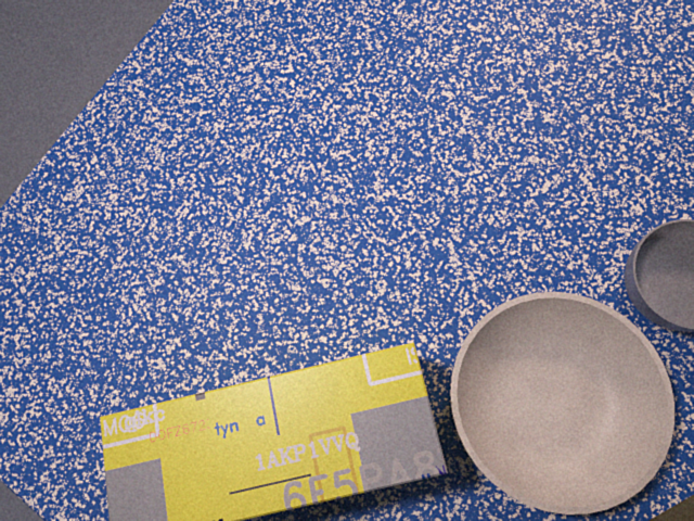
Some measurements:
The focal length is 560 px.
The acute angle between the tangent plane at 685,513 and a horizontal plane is 90 deg.
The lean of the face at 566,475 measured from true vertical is 49 deg.
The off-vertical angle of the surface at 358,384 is 90 deg.
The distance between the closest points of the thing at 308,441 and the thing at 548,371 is 1.1 centimeters.
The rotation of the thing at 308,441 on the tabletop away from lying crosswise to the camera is 13 deg.
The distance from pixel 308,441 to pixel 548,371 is 12.9 centimeters.
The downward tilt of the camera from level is 73 deg.
